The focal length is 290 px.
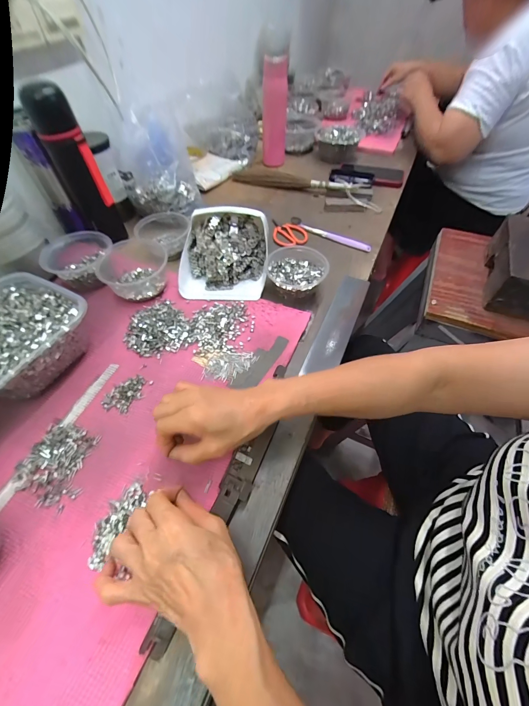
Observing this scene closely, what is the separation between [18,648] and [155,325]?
1.171 ft

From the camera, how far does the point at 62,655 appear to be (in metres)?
0.249

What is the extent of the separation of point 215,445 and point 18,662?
0.239 metres

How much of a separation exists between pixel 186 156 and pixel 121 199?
0.175 m

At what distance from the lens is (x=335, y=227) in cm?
64.1

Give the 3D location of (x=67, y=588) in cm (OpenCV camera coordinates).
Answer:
(-18.8, 22.4, 27.6)

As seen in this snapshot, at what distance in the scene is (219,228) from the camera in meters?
0.517

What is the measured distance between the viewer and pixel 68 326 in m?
0.377

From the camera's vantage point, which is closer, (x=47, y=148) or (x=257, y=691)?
(x=257, y=691)

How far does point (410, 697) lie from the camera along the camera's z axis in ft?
1.054

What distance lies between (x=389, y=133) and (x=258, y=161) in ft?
1.478

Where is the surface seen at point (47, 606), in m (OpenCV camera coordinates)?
(-0.201, 0.234, 0.269)

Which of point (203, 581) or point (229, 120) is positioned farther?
point (229, 120)

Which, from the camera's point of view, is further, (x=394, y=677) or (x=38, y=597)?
(x=394, y=677)

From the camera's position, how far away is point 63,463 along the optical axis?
1.114 feet

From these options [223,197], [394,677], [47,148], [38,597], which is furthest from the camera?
[223,197]

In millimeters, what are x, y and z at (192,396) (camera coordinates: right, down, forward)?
(-74, 44, 297)

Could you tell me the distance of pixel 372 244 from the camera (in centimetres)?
58.1

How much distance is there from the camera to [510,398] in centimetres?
27.8

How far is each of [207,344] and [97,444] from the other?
190 mm

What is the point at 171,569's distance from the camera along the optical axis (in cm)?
22.3

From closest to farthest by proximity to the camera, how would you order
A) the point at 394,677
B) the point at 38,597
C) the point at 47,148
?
the point at 38,597 → the point at 394,677 → the point at 47,148

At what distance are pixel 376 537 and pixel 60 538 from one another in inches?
16.55
